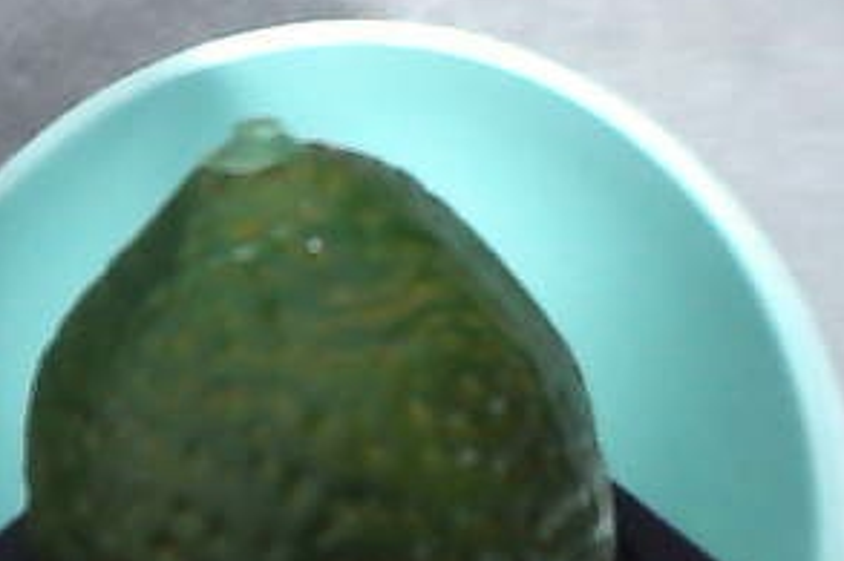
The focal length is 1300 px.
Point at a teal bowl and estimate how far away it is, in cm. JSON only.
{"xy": [692, 335], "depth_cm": 18.2}
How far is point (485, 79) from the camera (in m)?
0.17
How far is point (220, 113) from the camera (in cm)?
17.0
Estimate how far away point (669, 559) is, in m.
0.10
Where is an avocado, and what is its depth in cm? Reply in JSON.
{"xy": [321, 493], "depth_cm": 8.3}
